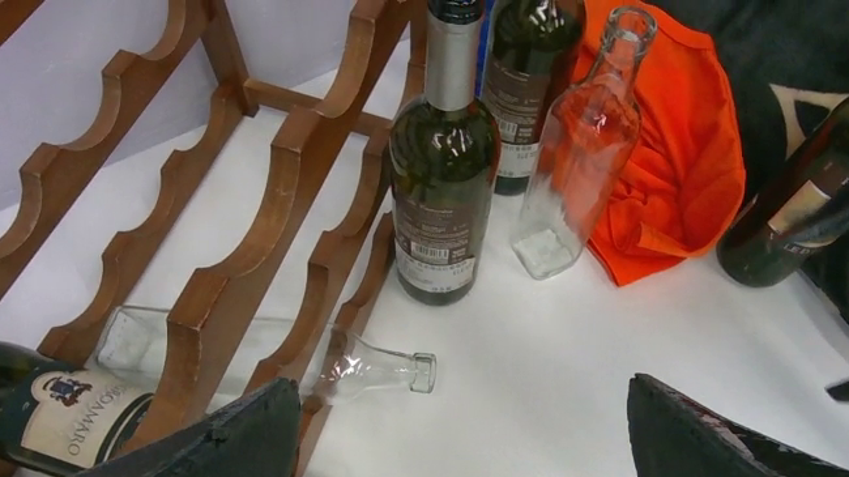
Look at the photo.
the dark green bottle @ (24, 405) separation from fingertips ... 36.3 cm
